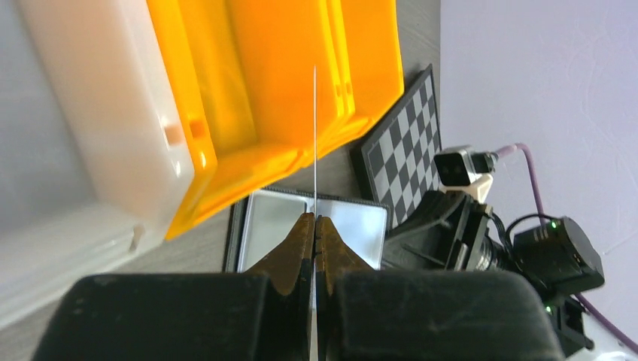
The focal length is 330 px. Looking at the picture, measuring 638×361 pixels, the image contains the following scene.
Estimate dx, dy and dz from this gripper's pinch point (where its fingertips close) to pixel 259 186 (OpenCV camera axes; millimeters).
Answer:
(-38, -15, 74)

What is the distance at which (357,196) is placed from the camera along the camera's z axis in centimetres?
41.0

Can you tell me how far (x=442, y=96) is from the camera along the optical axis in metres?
0.734

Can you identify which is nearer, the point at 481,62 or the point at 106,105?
the point at 106,105

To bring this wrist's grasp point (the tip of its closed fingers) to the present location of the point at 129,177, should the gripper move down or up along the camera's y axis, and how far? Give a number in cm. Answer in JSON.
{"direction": "up", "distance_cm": 2.0}

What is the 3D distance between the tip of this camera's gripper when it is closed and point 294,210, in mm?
130

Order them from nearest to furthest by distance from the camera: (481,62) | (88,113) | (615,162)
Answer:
1. (88,113)
2. (615,162)
3. (481,62)

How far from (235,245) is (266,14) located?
0.165 metres

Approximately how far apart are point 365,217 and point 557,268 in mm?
196

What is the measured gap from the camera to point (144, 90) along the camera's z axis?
112 mm

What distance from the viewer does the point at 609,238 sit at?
599mm

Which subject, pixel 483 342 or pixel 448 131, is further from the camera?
pixel 448 131

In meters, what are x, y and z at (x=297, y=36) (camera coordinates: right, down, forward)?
(-0.014, -0.094, 0.210)

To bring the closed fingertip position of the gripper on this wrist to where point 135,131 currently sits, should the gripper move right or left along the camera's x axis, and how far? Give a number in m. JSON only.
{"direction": "left", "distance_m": 0.067}

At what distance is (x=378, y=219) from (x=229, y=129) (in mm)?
155

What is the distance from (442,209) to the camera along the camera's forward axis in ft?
1.053

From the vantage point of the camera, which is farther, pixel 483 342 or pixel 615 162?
pixel 615 162

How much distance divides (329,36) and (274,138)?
0.271 ft

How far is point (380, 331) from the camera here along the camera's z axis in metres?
0.030

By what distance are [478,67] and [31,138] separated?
2.462 feet

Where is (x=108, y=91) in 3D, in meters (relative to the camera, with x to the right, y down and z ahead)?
(-0.081, -0.035, 0.124)

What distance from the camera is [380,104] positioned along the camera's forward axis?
0.318 metres

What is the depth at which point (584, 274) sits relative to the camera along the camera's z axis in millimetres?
304

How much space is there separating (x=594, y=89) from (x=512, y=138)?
0.151 m

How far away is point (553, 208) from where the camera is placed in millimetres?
642

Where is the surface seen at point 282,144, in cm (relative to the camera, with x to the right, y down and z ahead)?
(-2.7, -2.8, 24.3)

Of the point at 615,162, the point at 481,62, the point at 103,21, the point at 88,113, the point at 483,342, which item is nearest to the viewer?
the point at 483,342
